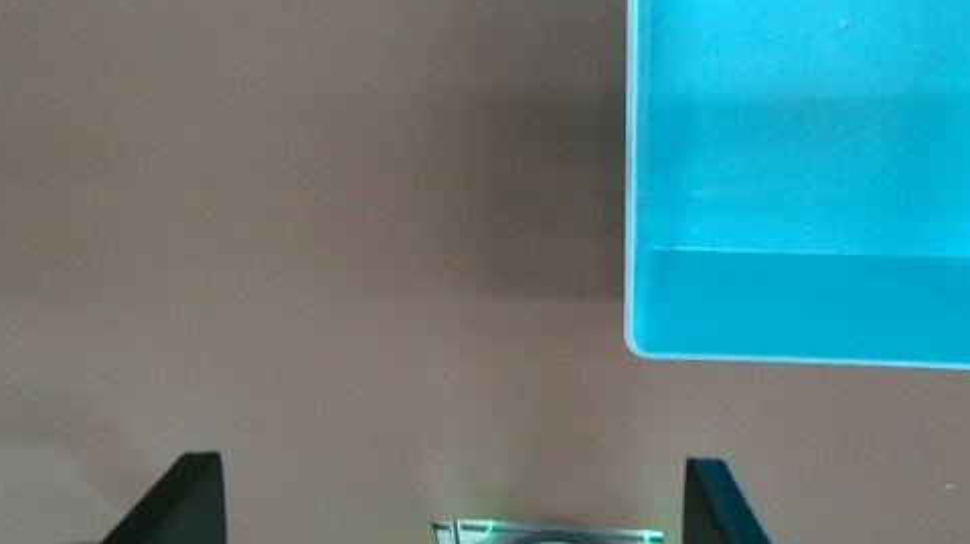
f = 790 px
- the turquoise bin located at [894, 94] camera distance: 0.45 m
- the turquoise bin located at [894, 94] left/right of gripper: right
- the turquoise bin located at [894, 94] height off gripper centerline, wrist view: up 0.08 m
